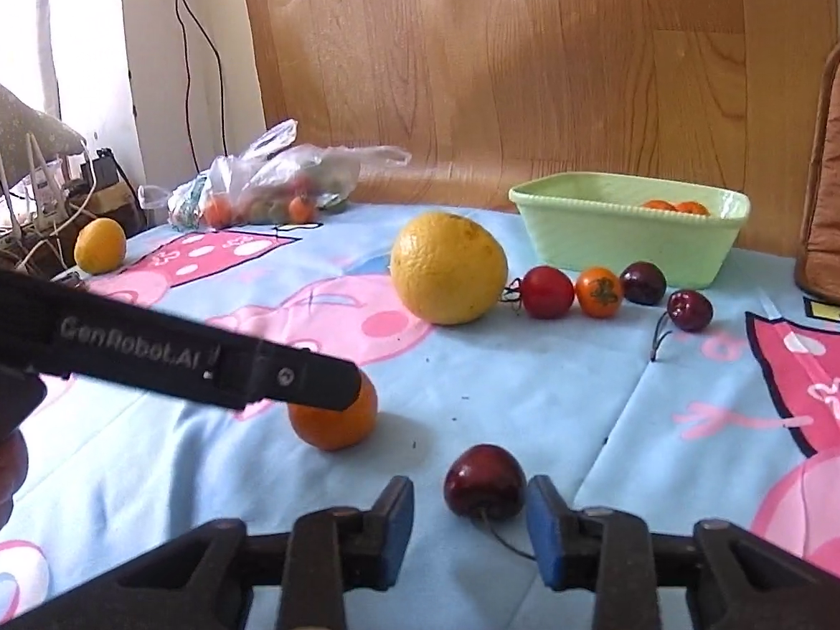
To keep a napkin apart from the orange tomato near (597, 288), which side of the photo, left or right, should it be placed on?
Left
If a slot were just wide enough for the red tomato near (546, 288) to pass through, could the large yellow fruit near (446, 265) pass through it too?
No
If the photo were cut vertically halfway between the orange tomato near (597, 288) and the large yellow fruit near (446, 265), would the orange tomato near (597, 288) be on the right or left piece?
Right
